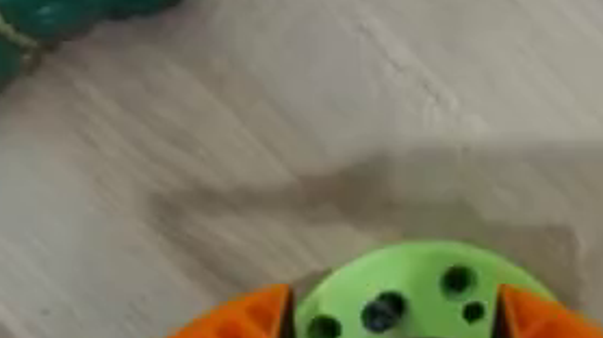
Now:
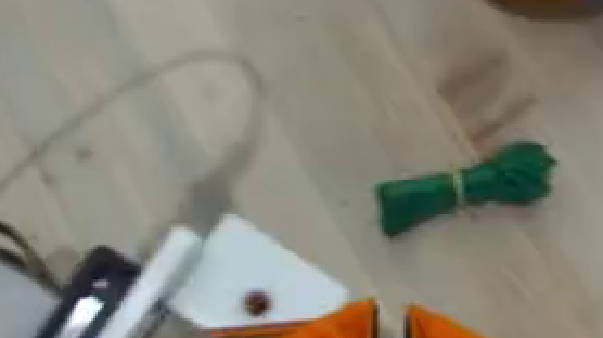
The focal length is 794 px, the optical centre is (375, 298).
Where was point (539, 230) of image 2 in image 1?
[203, 50]
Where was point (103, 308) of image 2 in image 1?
out of view
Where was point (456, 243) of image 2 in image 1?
[63, 123]
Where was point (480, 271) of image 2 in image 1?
[122, 164]
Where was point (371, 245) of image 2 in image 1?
out of view
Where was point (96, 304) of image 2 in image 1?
out of view
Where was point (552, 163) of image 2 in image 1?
out of view
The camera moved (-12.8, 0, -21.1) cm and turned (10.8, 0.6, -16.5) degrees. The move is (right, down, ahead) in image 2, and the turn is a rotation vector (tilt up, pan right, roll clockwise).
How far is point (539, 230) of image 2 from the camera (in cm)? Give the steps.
In image 1: (203, 50)
Lens distortion: small
Without the rotation = (203, 50) rotated by (-10.8, -0.6, 16.5) degrees = (256, 167)
Shift in x = 256 - 539 = -283 px
Pixels from centre = 256 - 375 = -119 px
Depth = (focal length * move right - pixels from centre * move ahead) / shift = (794 * (-12.8) - (-119) * (-21.1)) / (-283) = (-10163.2 - 2510.9) / (-283) = -12674.1 / (-283) = 44.8 cm
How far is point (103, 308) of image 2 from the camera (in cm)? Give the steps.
In image 1: out of view, so can't triangulate
Estimated depth ≈ 26.0 cm
